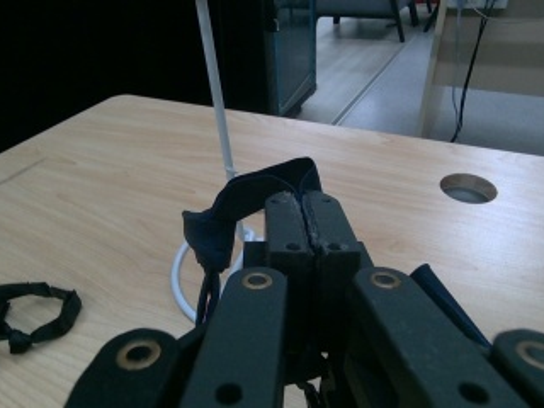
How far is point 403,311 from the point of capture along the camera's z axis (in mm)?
63

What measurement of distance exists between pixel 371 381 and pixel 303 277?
0.94 inches

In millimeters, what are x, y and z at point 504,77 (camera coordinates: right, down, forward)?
(788, -430, 1251)

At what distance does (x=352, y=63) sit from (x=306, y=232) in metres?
2.739

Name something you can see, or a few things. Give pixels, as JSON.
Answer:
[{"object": "dark bow tie", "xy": [245, 204]}]

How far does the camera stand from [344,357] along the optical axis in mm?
81

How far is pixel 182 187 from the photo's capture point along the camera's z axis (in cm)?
38.7

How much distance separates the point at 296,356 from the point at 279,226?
0.099 feet

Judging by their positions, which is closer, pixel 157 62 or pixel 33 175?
pixel 33 175

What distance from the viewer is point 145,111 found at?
1.826 ft

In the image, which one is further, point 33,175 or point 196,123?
point 196,123

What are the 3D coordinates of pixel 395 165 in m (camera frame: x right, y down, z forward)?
(0.130, -0.040, 0.390)

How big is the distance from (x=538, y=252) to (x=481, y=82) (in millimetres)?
1225

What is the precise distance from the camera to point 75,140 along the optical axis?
497 millimetres

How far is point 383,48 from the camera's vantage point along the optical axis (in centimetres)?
280.4

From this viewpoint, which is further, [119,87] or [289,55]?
[289,55]

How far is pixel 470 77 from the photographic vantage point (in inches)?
50.79

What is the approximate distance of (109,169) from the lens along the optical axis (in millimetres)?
428
